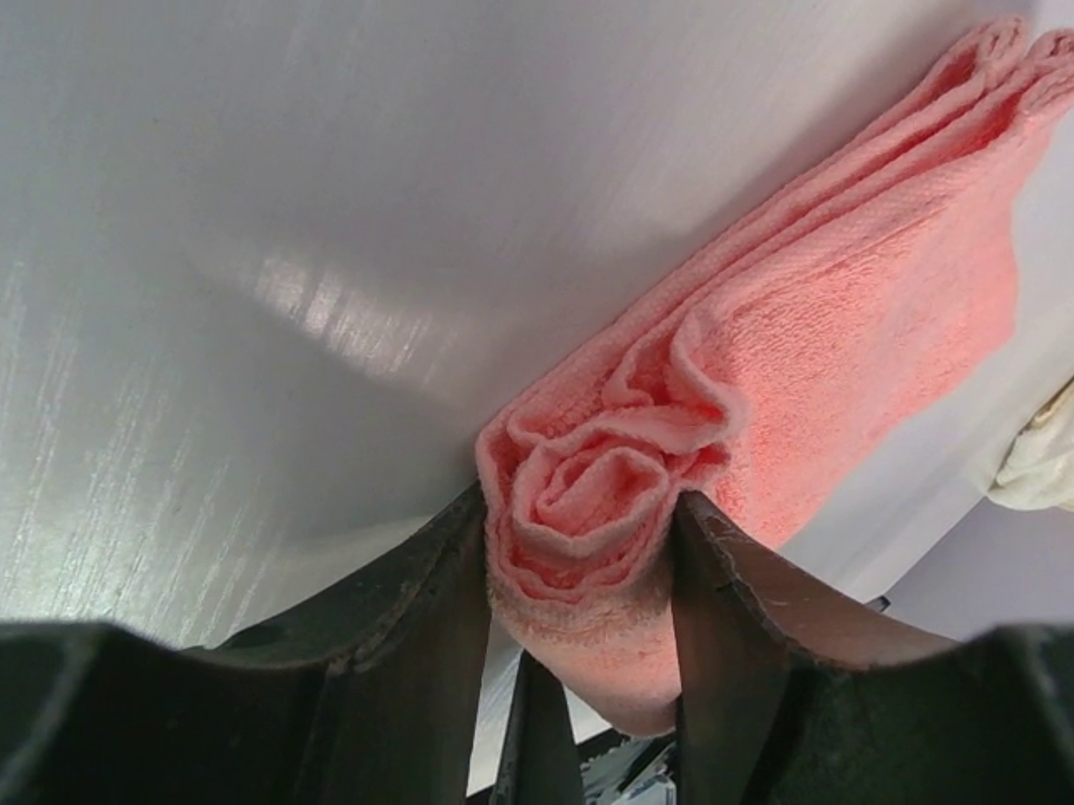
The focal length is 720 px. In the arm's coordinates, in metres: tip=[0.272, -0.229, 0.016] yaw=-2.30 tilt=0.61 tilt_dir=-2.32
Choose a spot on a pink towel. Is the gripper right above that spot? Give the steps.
Pink towel: pixel (824, 319)
Where the gripper would land: (576, 490)
Offset right in the image ≈ 0.058 m
Offset up in the image ≈ 0.022 m
Image right, in the arm's axes = (cos(yaw), sin(yaw)) = (cos(-2.30), sin(-2.30)) = (-0.666, -0.746)
Image up, in the arm's axes = (-sin(yaw), cos(yaw)) = (0.746, -0.666)
Move = offset right × image right + offset up × image up = 0.058 × (-0.666, -0.746) + 0.022 × (0.746, -0.666) = (-0.022, -0.058) m
Goal = tip + move = (0.272, -0.229) + (-0.022, -0.058) = (0.250, -0.287) m
Distance to move = √((-0.022)² + (-0.058)²) = 0.062 m
Lined up (within 0.02 m)? 0.062 ≥ 0.02, so no
